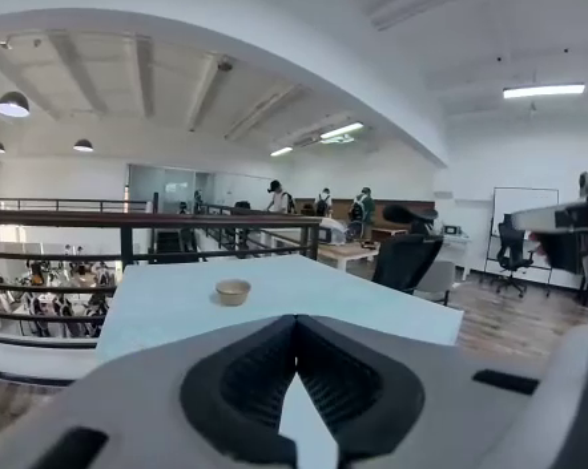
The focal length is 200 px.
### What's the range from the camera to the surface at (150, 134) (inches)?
The depth is 172.8 in.

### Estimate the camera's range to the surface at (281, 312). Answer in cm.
The surface at (281, 312) sits about 60.4 cm away.

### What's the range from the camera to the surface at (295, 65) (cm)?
About 117.1 cm.

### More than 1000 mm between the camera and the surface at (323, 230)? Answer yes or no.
Yes.

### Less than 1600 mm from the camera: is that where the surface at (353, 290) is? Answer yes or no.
Yes.

